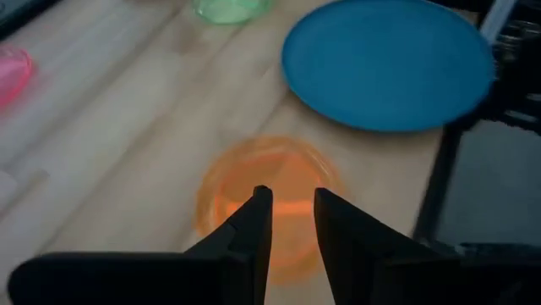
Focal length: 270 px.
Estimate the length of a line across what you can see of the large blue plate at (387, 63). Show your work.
Real size ≈ 24.9 cm
Edge pixels: (282, 65), (493, 65)
Size in the image = 493 - 282 = 211 px
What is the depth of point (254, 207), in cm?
8.4
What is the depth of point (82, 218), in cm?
28.0
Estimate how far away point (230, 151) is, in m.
0.31
